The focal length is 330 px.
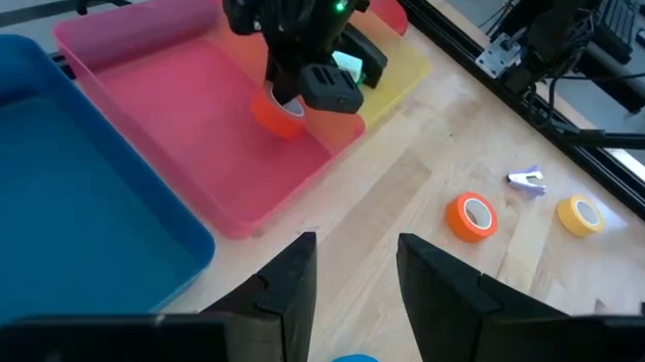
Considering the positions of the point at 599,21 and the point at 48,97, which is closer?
the point at 48,97

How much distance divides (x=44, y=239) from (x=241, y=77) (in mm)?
271

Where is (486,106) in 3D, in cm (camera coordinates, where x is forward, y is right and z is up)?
(59.6, 29.5, 13.5)

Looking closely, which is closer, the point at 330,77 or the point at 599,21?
the point at 330,77

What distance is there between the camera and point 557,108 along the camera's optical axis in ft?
2.19

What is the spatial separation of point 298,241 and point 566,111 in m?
0.79

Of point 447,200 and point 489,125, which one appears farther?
point 489,125

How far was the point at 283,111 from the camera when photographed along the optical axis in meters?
0.37

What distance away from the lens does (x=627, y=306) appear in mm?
462

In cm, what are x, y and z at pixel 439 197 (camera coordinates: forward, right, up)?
(44.3, 15.6, -2.2)

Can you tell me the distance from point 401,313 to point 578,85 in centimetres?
76.2

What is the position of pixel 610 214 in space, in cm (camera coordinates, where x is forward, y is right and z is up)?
(56.1, 49.5, -5.8)

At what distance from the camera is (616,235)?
539 millimetres

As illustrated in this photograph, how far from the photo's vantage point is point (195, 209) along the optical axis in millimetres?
320

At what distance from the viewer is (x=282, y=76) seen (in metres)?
0.33

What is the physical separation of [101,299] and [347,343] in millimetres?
212

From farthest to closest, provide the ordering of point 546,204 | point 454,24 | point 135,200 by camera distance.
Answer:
1. point 454,24
2. point 546,204
3. point 135,200

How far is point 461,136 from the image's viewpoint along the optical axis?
1.726 ft

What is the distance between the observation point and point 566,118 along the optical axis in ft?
2.06

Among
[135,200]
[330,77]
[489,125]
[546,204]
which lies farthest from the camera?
[489,125]

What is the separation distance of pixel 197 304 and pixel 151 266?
52 mm

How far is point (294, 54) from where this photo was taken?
11.64 inches

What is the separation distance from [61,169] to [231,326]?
0.35 metres
